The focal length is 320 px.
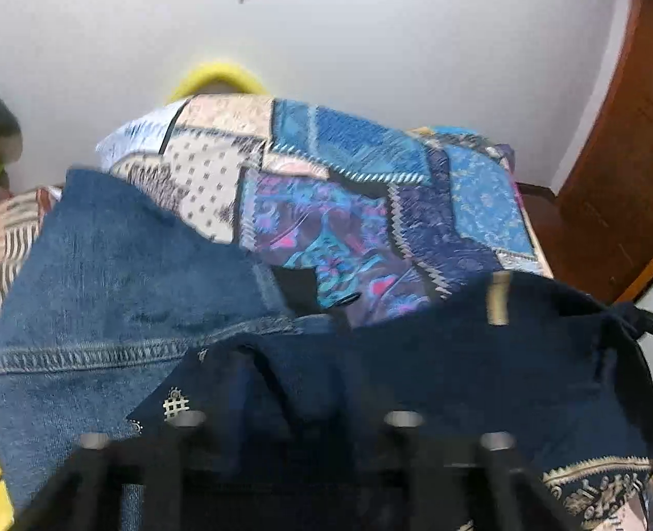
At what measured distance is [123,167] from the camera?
298 mm

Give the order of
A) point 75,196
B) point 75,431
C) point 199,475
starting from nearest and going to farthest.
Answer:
point 199,475
point 75,431
point 75,196

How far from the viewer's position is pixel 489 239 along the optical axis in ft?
1.56

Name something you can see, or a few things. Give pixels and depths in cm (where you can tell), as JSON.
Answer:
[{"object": "navy garment", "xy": [450, 375]}, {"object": "bed", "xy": [347, 173], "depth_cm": 43.3}]

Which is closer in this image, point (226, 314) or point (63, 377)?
point (63, 377)

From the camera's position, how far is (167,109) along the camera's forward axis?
1.178 ft

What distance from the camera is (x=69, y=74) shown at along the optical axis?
67.7cm

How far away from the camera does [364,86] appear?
3.563 ft

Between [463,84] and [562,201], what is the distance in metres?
1.18

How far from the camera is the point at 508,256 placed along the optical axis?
1.531 ft

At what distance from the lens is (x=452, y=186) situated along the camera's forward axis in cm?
48.0

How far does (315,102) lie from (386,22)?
0.43 m

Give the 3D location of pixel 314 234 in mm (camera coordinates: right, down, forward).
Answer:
(-12, -34, 347)

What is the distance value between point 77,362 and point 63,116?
1231 mm

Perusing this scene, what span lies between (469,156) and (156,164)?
0.51 m

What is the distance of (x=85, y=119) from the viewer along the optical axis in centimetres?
83.0

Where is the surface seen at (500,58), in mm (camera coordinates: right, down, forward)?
(811, -934, 1048)

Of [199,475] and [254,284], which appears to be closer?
[199,475]
